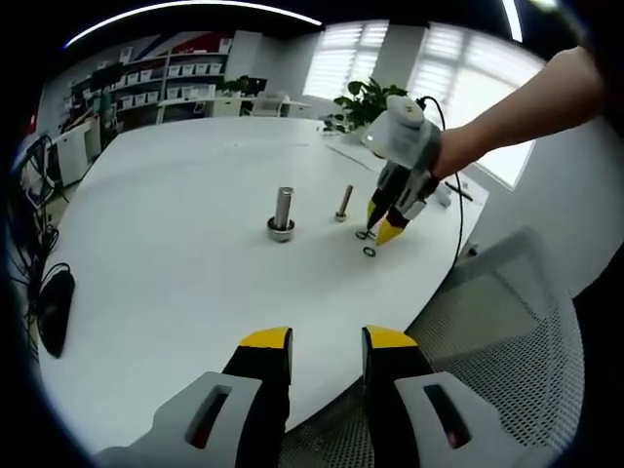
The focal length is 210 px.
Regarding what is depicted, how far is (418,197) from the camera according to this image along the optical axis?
239mm

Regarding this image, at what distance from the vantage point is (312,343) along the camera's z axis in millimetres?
170

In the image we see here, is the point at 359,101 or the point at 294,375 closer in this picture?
the point at 294,375

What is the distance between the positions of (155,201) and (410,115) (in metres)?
0.381

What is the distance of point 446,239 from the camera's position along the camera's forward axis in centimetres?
39.6

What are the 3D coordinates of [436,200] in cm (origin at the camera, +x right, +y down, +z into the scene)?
(35.8, -11.9, 58.7)

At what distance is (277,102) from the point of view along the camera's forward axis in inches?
95.26

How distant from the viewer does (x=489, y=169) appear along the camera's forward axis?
175.5 centimetres

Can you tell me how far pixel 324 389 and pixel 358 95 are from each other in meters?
1.157

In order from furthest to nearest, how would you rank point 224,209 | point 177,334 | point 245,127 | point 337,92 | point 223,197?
point 337,92
point 245,127
point 223,197
point 224,209
point 177,334

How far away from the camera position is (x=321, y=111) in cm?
324.4

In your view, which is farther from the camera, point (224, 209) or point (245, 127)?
point (245, 127)

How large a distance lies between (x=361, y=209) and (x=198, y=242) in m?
0.287

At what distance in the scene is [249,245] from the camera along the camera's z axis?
243mm

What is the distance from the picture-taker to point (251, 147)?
1.726ft

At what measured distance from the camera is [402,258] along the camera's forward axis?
11.83 inches

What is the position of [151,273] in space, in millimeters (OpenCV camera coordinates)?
(-191, 40, 166)

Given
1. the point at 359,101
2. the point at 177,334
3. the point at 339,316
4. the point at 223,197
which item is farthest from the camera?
the point at 359,101

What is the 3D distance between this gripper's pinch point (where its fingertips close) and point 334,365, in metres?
0.071

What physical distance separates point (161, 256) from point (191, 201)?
125 millimetres

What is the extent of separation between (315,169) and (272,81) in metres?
4.815

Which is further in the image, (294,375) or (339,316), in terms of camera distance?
(339,316)

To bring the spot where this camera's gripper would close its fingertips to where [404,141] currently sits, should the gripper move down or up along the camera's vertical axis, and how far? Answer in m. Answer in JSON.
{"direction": "up", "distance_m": 0.150}

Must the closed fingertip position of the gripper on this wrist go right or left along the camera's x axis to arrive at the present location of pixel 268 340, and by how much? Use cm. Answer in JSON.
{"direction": "left", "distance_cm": 2.5}

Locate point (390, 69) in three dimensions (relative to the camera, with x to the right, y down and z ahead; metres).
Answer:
(0.945, -2.409, 2.123)

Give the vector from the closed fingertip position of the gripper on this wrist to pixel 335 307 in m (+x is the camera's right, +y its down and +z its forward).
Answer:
(0.014, 0.023, 0.083)

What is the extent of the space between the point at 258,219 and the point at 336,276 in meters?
0.137
